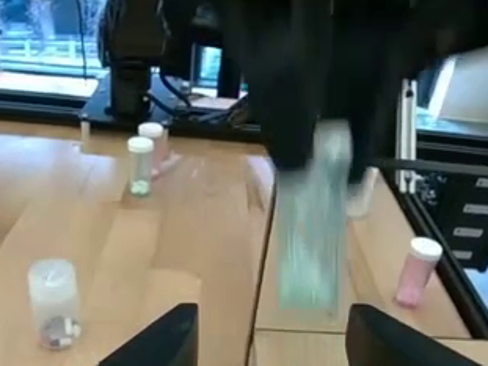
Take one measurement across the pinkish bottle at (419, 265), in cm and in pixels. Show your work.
Real size ~ 6.7 cm
Opposite edges: (406, 307), (429, 238)
Size in pixels = sqrt((429 - 406)**2 + (307 - 238)**2) = 73 px
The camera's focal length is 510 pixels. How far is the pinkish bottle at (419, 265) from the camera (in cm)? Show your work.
Depth = focal length * real size / size in pixels = 510 * 6.7 / 73 = 46.8 cm
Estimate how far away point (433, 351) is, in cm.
8.2
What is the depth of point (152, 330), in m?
0.09
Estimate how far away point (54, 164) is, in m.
0.62
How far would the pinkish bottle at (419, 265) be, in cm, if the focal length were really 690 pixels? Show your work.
Depth = focal length * real size / size in pixels = 690 * 6.7 / 73 = 63.3 cm
